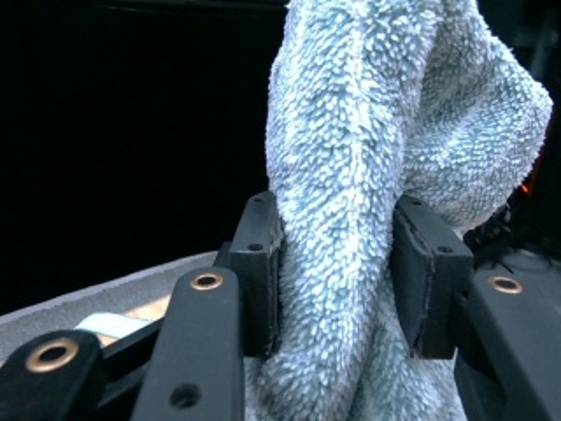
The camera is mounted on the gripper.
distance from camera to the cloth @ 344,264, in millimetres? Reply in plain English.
The cloth @ 344,264 sits 80 mm from the camera.

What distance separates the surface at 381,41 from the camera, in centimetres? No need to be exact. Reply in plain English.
From where the picture was taken, the surface at 381,41 is about 8 cm away.

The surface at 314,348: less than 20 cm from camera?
yes

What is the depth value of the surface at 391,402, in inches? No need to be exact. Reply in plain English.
The camera is separated from the surface at 391,402 by 3 in.

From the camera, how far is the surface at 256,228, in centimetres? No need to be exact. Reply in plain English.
In camera coordinates, the surface at 256,228 has a depth of 8 cm.

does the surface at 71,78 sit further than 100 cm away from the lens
no

